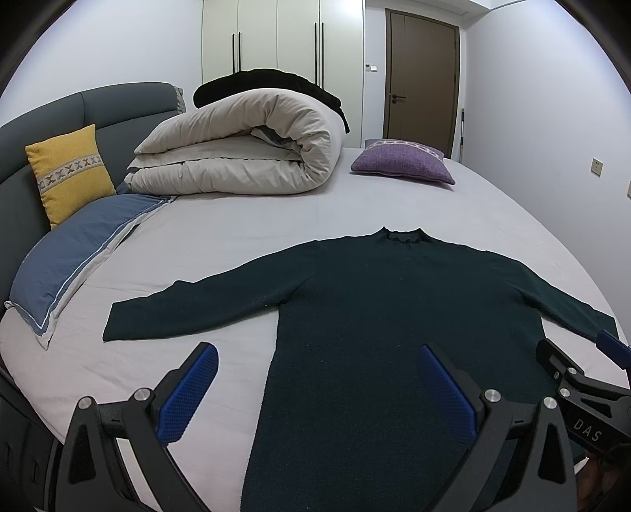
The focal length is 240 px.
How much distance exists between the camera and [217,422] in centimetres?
23.7

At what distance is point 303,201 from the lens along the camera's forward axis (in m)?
0.722

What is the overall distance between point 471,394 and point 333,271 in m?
0.381

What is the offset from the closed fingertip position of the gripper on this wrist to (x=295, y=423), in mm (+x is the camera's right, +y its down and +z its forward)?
(-22, 143, 110)

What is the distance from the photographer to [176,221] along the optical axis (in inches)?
25.65

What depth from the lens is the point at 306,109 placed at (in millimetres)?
622

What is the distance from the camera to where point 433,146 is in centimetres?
246.9

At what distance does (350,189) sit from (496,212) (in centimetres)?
56.5

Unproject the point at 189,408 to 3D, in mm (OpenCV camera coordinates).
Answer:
(-52, 58, 79)

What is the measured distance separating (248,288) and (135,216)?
586 millimetres

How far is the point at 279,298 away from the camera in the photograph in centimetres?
39.2

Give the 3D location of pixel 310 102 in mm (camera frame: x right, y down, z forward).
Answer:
(-15, -538, 639)

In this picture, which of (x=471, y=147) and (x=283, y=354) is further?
(x=471, y=147)

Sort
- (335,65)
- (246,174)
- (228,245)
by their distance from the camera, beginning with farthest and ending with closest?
(335,65) → (246,174) → (228,245)

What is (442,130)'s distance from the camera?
2302mm

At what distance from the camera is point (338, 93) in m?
1.897

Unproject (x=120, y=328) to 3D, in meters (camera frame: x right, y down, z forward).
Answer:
(-0.359, 0.108, 0.330)

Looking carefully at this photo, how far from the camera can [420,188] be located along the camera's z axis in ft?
2.738

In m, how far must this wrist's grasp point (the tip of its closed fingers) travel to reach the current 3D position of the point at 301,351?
0.205

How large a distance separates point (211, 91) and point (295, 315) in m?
0.929

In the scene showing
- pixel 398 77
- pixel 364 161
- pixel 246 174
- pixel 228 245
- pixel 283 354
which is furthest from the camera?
pixel 398 77

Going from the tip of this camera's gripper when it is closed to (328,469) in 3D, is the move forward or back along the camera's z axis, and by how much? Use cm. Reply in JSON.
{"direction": "forward", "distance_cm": 6.4}

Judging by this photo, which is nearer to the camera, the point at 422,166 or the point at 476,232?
the point at 476,232

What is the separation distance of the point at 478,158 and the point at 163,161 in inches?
110.63

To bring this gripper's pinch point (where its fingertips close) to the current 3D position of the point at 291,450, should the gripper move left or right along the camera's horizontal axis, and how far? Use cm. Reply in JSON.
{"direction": "left", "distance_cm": 2.6}

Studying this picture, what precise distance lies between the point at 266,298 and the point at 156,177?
76.9cm
